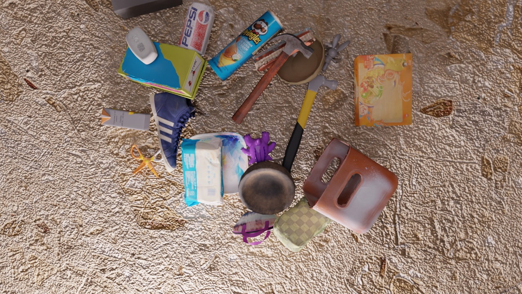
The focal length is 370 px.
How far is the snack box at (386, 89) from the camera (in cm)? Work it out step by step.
Edge pixels: (383, 54), (383, 126)
Real size ≈ 20.0 cm
Size in pixels = 126 - 54 = 72 px
Depth = focal length · real size / size in pixels = 370 · 20.0 / 72 = 102.8 cm
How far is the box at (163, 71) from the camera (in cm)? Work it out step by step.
Edge pixels: (125, 54), (201, 78)
Real size ≈ 22.4 cm
Size in pixels = √((201 - 125)² + (78 - 54)²) = 80 px
Depth = focal length · real size / size in pixels = 370 · 22.4 / 80 = 103.6 cm
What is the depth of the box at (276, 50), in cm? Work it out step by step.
Edge pixels: (254, 65), (313, 33)
Real size ≈ 18.3 cm
Size in pixels = √((313 - 254)² + (65 - 33)²) = 67 px
Depth = focal length · real size / size in pixels = 370 · 18.3 / 67 = 101.1 cm
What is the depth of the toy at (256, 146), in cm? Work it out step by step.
Edge pixels: (241, 148), (274, 148)
Real size ≈ 9.6 cm
Size in pixels = 274 - 241 = 33 px
Depth = focal length · real size / size in pixels = 370 · 9.6 / 33 = 107.6 cm
